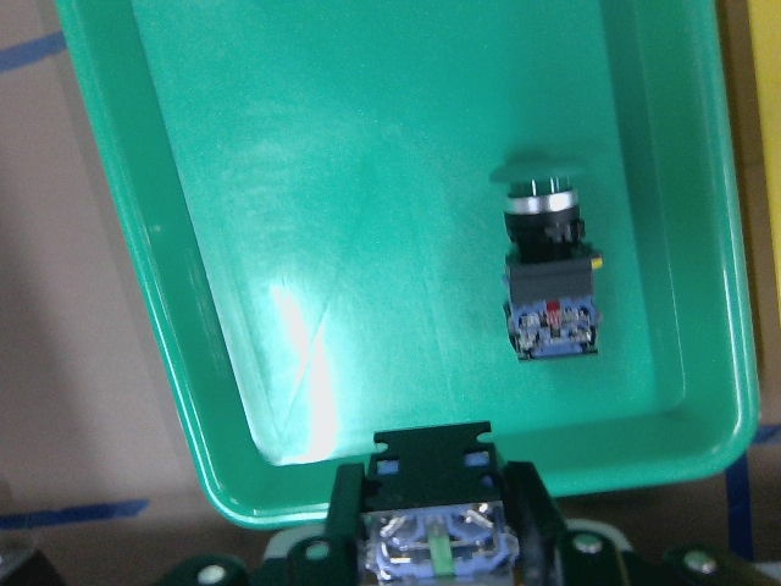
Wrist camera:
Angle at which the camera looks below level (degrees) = 75
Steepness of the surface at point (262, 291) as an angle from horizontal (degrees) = 1
